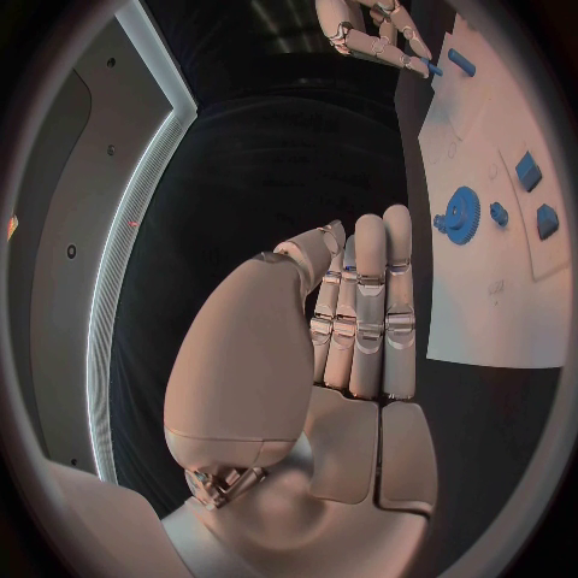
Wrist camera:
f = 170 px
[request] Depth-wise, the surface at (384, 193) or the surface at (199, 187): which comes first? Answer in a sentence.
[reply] When the surface at (384, 193) and the surface at (199, 187) are compared by distance to the camera, the closer is the surface at (384, 193).
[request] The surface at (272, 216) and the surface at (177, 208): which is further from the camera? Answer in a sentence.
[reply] In this photo, of the surface at (272, 216) and the surface at (177, 208), the more distant one is the surface at (177, 208).
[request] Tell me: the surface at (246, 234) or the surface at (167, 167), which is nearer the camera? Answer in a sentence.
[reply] Between the surface at (246, 234) and the surface at (167, 167), the one closer to the camera is the surface at (246, 234).
